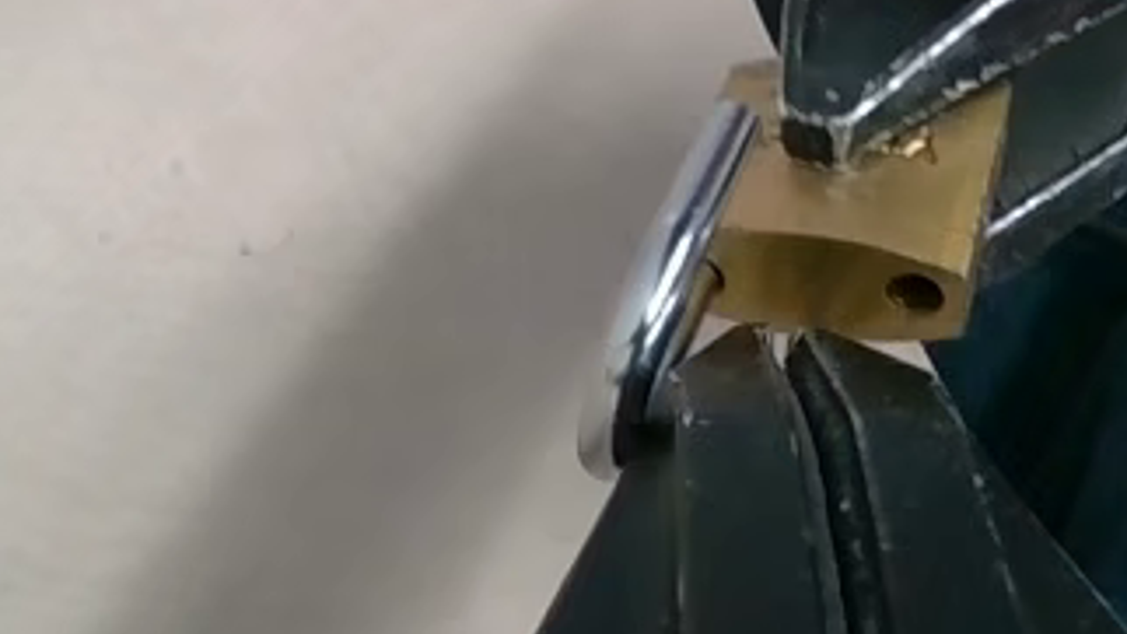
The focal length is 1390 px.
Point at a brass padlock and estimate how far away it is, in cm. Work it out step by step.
Pixel: (855, 250)
Endpoints: (732, 192), (986, 218)
Span in the image = √((986 - 732)² + (218 - 192)²) = 255 px
Physical span ≈ 1.7 cm
Distance from the camera = focal length · physical span / span in the image = 1390 · 1.7 / 255 = 9.3 cm
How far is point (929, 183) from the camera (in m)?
0.096
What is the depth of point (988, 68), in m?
0.102
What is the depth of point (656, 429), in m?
0.087
